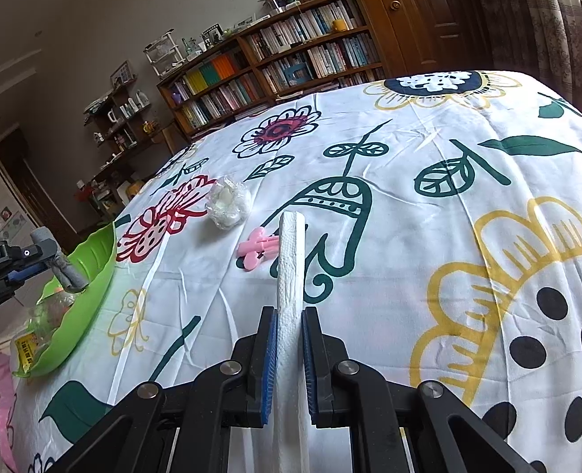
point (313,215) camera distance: 0.21 metres
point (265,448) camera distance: 0.10 metres
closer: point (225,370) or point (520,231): Point (225,370)
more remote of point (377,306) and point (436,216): Point (436,216)
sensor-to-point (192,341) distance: 0.17 metres
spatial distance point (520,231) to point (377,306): 0.10 metres
